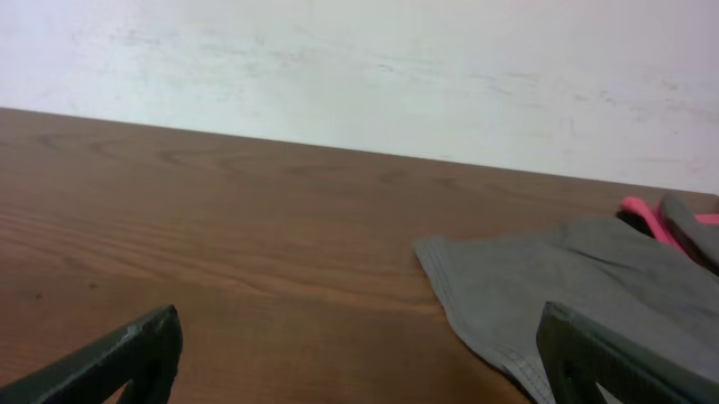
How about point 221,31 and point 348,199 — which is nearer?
point 348,199

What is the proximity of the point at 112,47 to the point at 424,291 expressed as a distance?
59.8 centimetres

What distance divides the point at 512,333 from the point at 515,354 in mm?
32

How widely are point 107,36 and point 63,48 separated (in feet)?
0.281

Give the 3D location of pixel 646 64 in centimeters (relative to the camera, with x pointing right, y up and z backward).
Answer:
(40.6, 19.0, -50.4)

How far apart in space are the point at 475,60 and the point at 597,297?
348 millimetres

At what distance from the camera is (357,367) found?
269mm

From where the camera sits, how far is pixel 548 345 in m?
0.091

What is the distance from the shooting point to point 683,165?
56.6cm

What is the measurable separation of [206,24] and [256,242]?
0.362 meters

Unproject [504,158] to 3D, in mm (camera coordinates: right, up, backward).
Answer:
(239, 67, -585)

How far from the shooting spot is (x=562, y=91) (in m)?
0.529

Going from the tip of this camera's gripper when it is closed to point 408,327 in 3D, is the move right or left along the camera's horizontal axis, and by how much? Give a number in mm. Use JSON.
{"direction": "right", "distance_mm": 44}

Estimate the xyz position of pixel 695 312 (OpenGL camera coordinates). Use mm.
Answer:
(296, -98, -315)

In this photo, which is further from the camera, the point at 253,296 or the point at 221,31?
the point at 221,31

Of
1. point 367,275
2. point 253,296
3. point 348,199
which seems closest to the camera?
point 253,296

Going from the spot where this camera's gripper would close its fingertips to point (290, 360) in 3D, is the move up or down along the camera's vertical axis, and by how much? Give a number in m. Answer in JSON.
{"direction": "down", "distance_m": 0.084}

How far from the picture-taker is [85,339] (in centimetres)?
26.9

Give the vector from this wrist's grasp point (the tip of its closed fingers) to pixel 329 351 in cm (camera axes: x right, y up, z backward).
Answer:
(-2.0, -8.1, -18.3)

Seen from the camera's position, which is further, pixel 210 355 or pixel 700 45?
pixel 700 45

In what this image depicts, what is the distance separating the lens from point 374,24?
1.674ft

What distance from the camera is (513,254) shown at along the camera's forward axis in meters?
0.381

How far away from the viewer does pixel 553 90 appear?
529 mm

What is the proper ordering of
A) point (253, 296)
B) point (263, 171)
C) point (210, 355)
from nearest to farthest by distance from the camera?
point (210, 355)
point (253, 296)
point (263, 171)

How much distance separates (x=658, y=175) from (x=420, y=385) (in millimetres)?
567

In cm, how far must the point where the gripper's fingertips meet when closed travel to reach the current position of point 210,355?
21.7

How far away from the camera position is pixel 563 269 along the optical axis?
36.5 centimetres
